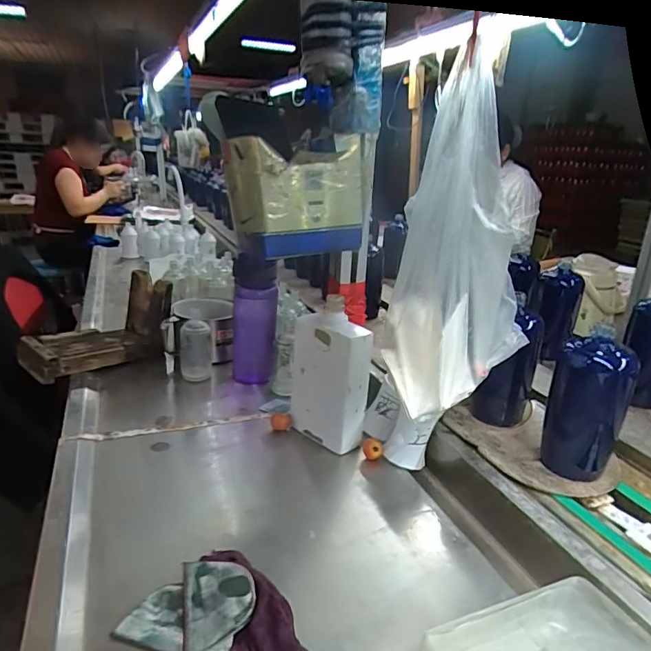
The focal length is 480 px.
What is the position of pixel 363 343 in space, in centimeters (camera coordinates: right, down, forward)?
(4.9, 2.3, 61.8)

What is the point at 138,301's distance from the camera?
94.5 centimetres

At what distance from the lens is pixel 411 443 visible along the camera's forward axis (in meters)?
0.63

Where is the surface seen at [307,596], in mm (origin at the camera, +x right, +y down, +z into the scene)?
(-16, 251, 438)

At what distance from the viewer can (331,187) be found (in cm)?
58.4

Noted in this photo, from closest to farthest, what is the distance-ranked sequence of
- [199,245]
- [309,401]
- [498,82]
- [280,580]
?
[280,580]
[309,401]
[498,82]
[199,245]

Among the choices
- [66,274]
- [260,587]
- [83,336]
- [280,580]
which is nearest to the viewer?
[260,587]

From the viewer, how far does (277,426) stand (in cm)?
69.0

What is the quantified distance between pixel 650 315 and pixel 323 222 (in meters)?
0.55

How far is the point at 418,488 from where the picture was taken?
60.4 cm

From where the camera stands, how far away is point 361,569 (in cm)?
46.7

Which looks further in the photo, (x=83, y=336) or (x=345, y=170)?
(x=83, y=336)

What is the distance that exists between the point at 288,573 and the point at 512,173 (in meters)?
1.94

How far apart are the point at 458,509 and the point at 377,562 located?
0.17 m

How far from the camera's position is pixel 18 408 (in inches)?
40.91

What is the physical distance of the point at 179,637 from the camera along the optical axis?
1.239 ft

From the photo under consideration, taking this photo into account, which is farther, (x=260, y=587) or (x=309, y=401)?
(x=309, y=401)

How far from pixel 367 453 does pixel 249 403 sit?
0.23m

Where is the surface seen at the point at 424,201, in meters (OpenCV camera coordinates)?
(0.092, -0.115, 0.448)

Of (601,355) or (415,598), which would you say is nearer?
(415,598)

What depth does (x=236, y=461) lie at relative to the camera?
2.114 ft

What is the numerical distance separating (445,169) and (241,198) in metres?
0.25

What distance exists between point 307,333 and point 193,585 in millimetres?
325
